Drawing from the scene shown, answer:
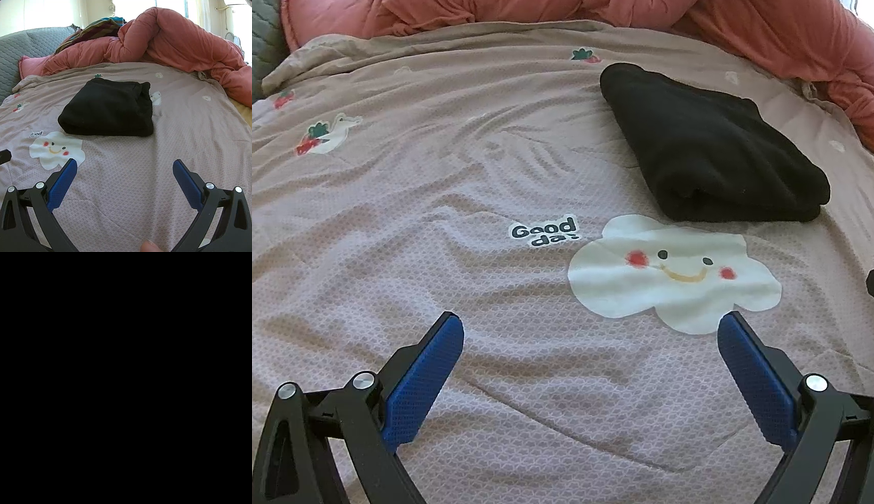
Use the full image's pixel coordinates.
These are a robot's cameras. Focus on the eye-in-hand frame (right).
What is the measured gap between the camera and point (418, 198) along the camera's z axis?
23.6cm

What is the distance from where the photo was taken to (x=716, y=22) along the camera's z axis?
49.4cm

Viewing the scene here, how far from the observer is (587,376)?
0.155 m

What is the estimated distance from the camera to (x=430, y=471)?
0.113 meters

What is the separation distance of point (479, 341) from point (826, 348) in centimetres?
23.3

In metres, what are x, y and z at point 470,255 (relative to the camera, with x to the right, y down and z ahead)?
(-0.061, 0.003, 0.200)

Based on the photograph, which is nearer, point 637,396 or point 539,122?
point 637,396

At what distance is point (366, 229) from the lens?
0.198m

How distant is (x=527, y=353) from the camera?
0.528 feet

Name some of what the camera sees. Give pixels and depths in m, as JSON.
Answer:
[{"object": "mauve quilt cover", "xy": [435, 190], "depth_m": 0.246}, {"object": "folded black garment", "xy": [711, 150], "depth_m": 0.214}]

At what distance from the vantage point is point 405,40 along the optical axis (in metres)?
0.450

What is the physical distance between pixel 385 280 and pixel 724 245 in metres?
0.242

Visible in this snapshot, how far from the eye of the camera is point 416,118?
31.9cm

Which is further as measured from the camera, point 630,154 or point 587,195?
point 630,154

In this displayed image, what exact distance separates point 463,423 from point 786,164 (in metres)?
0.315

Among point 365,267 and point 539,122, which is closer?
point 365,267

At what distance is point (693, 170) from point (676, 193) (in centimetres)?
2.1

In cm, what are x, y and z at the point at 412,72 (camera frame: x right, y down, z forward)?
(-25.3, -28.5, 40.9)
